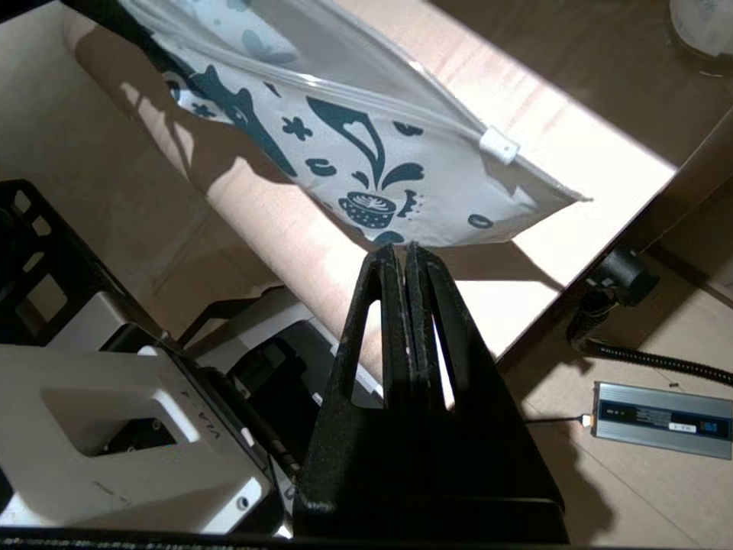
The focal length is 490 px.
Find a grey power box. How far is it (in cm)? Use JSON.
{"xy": [674, 421], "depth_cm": 89.9}
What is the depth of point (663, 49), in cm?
29.3
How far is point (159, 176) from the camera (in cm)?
135.8
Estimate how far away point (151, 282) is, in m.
1.317
